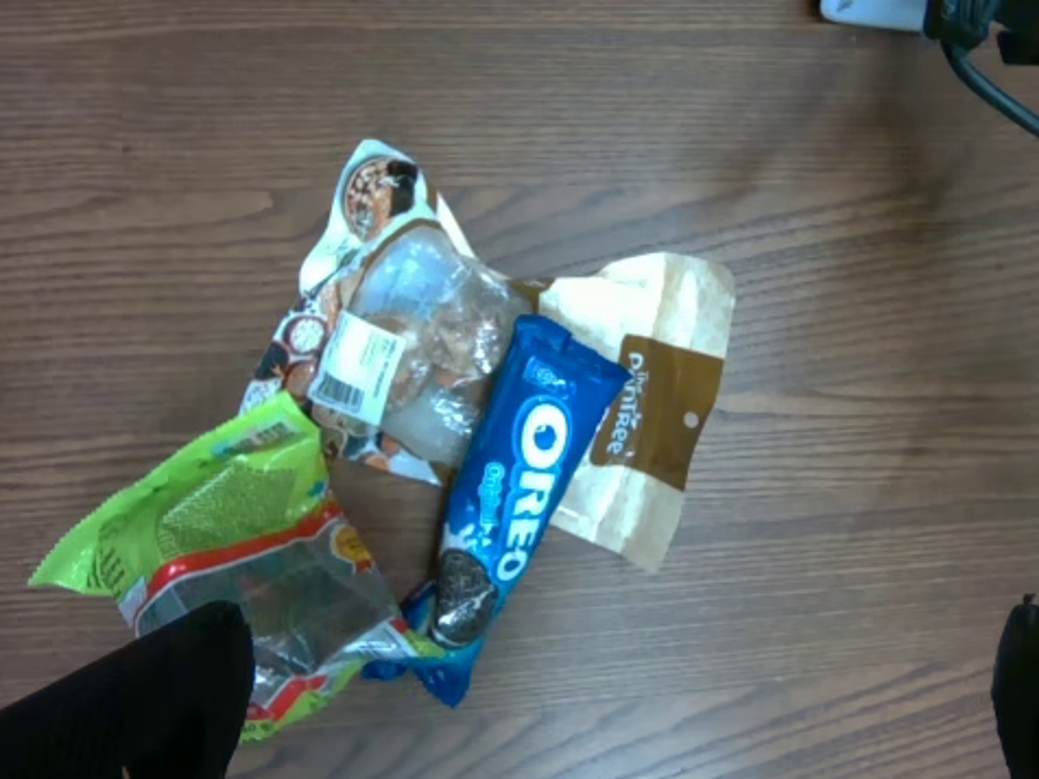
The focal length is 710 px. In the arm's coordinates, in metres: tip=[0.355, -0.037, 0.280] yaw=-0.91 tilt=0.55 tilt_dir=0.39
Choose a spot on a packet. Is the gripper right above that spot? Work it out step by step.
Packet: pixel (559, 382)
Going straight down, the gripper lands at: (530, 504)
Offset right in the picture ≈ 0.011 m
Offset up in the picture ≈ 0.055 m
Picture right, in the arm's axes = (cos(yaw), sin(yaw)) = (cos(-0.91), sin(-0.91)) = (0.614, -0.790)
Picture up, in the arm's axes = (-sin(yaw), cos(yaw)) = (0.790, 0.614)
Move = offset right · picture right + offset up · picture up = 0.011 · (0.614, -0.790) + 0.055 · (0.790, 0.614) = (0.050, 0.025) m
New position = tip + move = (0.355, -0.037) + (0.050, 0.025) = (0.405, -0.012) m
Distance to move = √(0.050² + 0.025²) = 0.056 m
Lined up (within 0.02 m)? 0.056 ≥ 0.02, so no
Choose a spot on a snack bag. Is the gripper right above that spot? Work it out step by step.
Snack bag: pixel (225, 531)
Going straight down, the gripper lands at: (530, 504)
Offset right in the picture ≈ -0.132 m
Offset up in the picture ≈ -0.012 m
Picture right, in the arm's axes = (cos(yaw), sin(yaw)) = (cos(-0.91), sin(-0.91)) = (0.614, -0.790)
Picture up, in the arm's axes = (-sin(yaw), cos(yaw)) = (0.790, 0.614)
Move = offset right · picture right + offset up · picture up = -0.132 · (0.614, -0.790) + (-0.012) · (0.790, 0.614) = (-0.091, 0.097) m
New position = tip + move = (0.355, -0.037) + (-0.091, 0.097) = (0.264, 0.060) m
Distance to move = √((-0.091)² + 0.097²) = 0.133 m
Lined up (within 0.02 m)? 0.133 ≥ 0.02, so no
